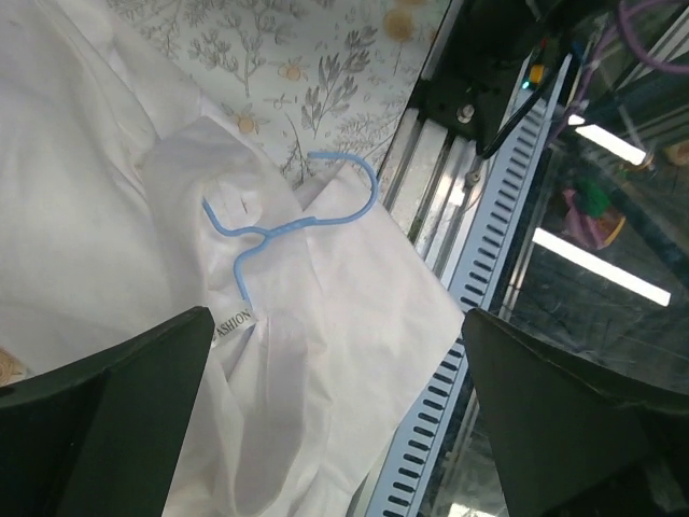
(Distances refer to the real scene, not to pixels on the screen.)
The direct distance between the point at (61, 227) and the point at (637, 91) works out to 50.3 cm.
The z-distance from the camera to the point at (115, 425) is 8.8 cm.
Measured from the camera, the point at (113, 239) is 21.4 cm away.
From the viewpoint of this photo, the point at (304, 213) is 29.8 cm away.
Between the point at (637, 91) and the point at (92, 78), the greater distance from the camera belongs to the point at (637, 91).
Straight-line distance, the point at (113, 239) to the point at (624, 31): 47.6 cm.
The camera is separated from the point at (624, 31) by 39.6 cm.
